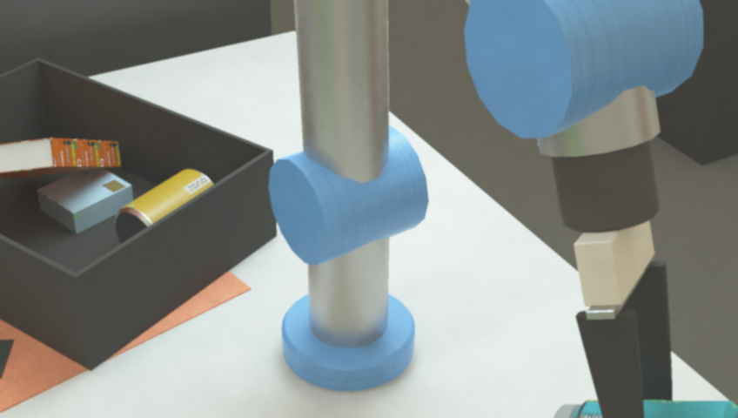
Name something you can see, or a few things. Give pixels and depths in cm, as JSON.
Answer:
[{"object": "book", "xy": [56, 157], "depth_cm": 125.8}]

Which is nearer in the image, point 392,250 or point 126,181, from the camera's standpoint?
point 392,250

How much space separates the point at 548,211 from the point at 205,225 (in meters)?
1.424

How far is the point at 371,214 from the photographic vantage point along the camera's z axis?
1059 mm

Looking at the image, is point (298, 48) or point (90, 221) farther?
point (90, 221)

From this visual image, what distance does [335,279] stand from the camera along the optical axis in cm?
111.1

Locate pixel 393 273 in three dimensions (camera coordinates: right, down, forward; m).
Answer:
(0.029, 0.075, 1.321)

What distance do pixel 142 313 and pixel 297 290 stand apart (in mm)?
179

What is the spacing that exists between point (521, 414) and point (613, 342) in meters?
0.388

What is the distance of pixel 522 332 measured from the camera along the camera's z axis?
1236 mm

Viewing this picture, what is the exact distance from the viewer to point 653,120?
0.751m

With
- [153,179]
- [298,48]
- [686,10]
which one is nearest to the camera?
[686,10]

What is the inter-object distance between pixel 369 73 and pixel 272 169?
0.497 ft

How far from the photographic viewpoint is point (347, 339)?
3.778 ft

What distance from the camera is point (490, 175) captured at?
267.7 cm

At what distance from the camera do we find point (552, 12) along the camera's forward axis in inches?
27.15

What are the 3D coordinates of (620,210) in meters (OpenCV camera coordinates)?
(0.165, 0.001, 0.754)

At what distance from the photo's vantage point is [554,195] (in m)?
2.607
